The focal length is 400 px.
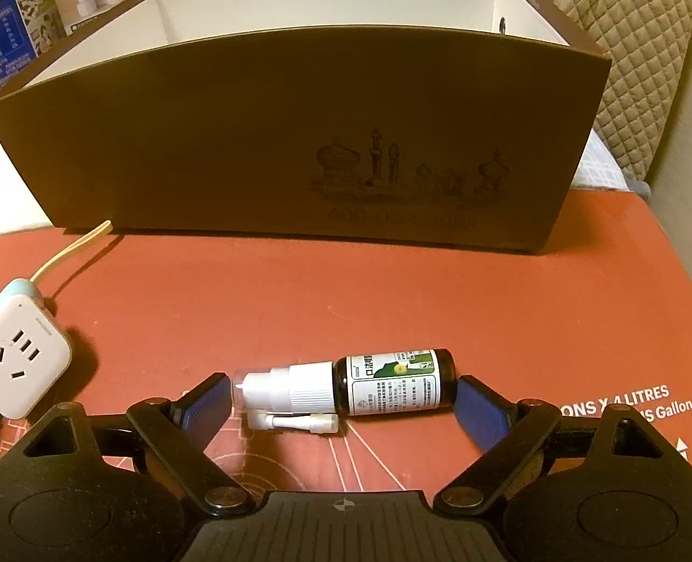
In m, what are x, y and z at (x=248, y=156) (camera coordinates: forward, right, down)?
(0.179, -0.046, -0.058)

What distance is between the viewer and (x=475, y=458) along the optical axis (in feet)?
0.484

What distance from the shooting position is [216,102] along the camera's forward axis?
0.508 feet

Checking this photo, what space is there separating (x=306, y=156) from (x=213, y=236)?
0.296 feet

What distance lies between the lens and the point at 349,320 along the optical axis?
19.4 centimetres

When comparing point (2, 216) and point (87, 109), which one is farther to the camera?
point (2, 216)

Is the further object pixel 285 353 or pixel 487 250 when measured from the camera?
pixel 487 250

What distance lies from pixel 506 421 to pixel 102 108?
212mm

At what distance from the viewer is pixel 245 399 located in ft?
0.468

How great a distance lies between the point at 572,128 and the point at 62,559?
197 mm

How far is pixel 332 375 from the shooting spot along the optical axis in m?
0.134

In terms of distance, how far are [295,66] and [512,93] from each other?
0.275 ft

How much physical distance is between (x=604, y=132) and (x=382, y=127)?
651 mm

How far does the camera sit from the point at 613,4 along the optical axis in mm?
410

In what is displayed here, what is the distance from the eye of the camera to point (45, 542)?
36 millimetres

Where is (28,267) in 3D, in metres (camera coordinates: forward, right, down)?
(0.234, -0.238, -0.011)

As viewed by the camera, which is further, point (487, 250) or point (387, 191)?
point (487, 250)

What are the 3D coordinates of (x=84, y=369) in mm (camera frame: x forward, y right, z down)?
(183, -142, 48)

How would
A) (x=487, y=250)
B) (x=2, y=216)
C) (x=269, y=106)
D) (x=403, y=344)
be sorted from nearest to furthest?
(x=269, y=106), (x=403, y=344), (x=487, y=250), (x=2, y=216)

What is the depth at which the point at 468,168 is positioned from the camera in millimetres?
169

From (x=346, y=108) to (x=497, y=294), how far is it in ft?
0.384

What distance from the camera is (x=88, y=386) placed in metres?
0.177

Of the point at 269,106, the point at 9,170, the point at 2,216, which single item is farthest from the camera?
the point at 9,170
